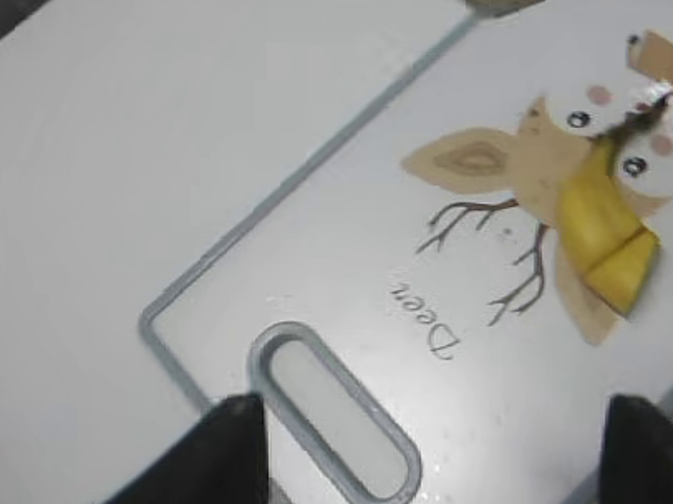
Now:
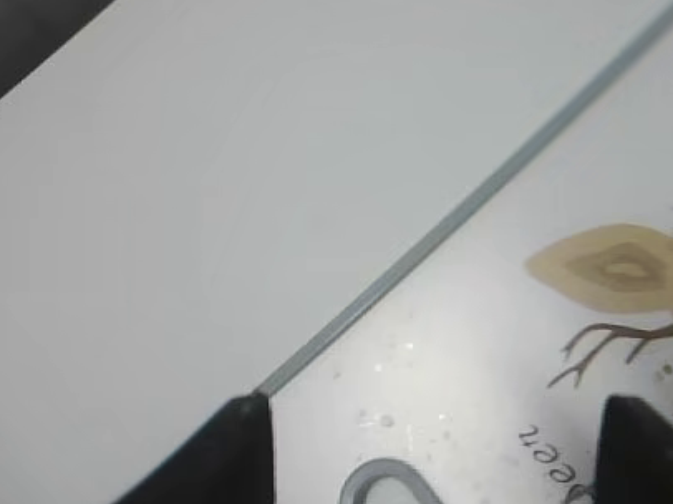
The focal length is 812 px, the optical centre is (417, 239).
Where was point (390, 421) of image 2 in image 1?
[290, 294]
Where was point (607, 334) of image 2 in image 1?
[462, 209]
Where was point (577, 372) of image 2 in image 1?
[439, 240]
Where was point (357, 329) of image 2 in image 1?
[263, 219]
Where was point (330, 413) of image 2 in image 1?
[241, 287]
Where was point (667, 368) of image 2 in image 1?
[507, 231]
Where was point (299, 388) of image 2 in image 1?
[214, 269]
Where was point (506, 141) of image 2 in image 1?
[385, 70]
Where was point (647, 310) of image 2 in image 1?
[493, 190]
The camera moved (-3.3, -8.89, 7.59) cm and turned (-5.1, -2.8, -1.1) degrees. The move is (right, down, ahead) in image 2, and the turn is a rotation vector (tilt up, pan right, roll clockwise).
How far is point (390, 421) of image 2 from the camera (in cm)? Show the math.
Same point in image 1: (290, 294)
Lens distortion: small
Without the rotation = (290, 294) rotated by (5.1, 2.8, 1.1) degrees = (330, 219)
Disparity in y = 219 - 421 = -202 px
Pixels from centre = 219 - 239 = -20 px
Depth = (focal length * move down - pixels from centre * move ahead) / disparity = (812 * (-8.89) - (-20) * 7.59) / (-202) = (-7218.68 - (-151.8)) / (-202) = -7066.88 / (-202) = 35.0 cm
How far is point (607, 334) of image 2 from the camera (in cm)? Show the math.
Same point in image 1: (462, 209)
Lens distortion: small
Without the rotation = (462, 209) rotated by (5.1, 2.8, 1.1) degrees = (504, 137)
Disparity in y = 137 - 334 = -197 px
Pixels from centre = 137 - 239 = -102 px
Depth = (focal length * move down - pixels from centre * move ahead) / disparity = (812 * (-8.89) - (-102) * 7.59) / (-197) = (-7218.68 - (-774.18)) / (-197) = -6444.5 / (-197) = 32.7 cm
